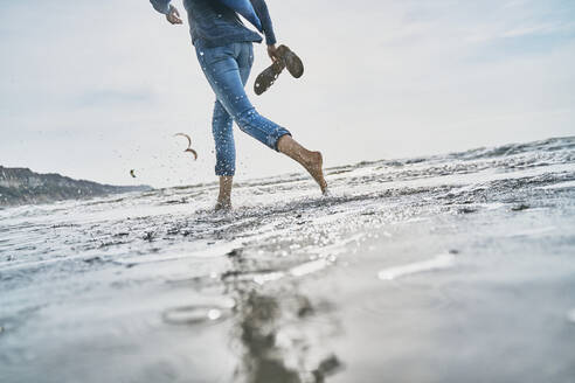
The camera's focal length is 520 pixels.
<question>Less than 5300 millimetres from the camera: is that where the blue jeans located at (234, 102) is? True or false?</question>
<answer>true</answer>
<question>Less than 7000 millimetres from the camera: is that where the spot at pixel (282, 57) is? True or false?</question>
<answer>true</answer>
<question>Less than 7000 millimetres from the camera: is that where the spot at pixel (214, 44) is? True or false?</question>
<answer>true</answer>
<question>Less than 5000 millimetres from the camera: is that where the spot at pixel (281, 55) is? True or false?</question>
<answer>true</answer>
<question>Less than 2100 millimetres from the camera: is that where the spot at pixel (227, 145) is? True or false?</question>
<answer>false</answer>
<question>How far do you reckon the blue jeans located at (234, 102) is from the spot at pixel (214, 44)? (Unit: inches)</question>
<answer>roughly 12.9 inches</answer>
